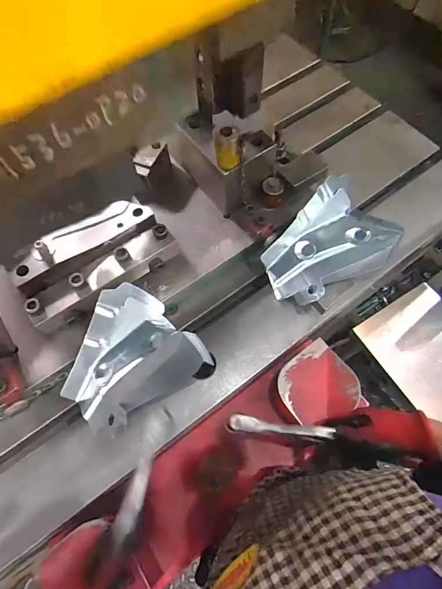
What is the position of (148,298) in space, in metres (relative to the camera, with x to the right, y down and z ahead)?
(-0.117, 0.007, 0.569)

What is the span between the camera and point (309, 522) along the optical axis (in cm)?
25.1

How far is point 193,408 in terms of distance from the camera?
0.572 meters

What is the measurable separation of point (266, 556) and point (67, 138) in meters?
0.388

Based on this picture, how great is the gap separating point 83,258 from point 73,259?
15 mm

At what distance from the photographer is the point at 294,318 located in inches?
24.45

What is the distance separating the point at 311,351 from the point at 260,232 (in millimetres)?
221

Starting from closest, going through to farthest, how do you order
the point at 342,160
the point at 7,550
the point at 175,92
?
the point at 175,92, the point at 7,550, the point at 342,160

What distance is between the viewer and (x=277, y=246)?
596mm

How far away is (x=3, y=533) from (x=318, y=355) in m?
0.553

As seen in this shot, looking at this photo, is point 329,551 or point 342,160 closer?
point 329,551

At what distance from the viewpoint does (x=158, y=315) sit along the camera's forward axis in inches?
22.80

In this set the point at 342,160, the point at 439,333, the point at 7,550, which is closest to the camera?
the point at 7,550

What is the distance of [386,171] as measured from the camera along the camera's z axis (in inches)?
34.01

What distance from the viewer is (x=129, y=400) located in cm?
50.4

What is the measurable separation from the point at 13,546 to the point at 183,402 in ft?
1.054

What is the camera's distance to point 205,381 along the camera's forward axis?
57.9 centimetres

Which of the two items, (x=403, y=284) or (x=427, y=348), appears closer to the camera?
(x=427, y=348)

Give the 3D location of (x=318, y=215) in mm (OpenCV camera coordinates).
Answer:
(162, -132, 589)

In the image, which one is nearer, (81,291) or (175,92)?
(175,92)

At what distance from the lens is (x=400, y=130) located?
2.687 ft

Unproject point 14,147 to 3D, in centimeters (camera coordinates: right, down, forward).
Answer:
(-18.3, -13.0, 31.9)

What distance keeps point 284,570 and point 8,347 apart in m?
0.508
